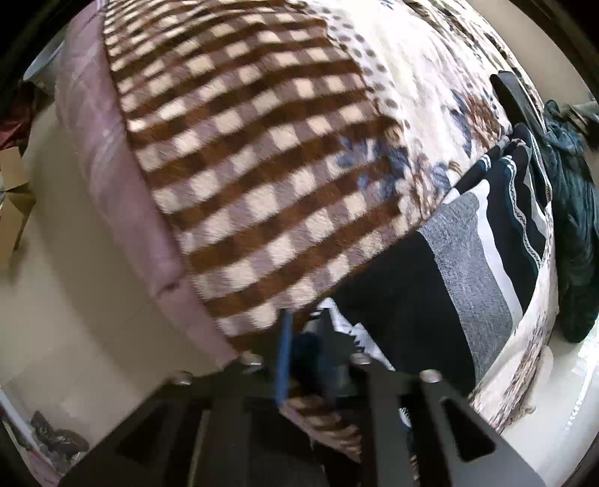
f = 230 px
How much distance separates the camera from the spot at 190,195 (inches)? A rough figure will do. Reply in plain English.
The range from the camera to the spot at 190,195 is 5 inches.
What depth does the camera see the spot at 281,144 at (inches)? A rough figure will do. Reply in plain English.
The camera sees the spot at 281,144 at a depth of 5 inches.
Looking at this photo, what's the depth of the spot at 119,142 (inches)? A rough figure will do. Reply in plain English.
Judging by eye, the spot at 119,142 is 4 inches from the camera.
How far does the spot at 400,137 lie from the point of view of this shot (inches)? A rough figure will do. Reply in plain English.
Relative to the camera, the spot at 400,137 sits at a depth of 6 inches.
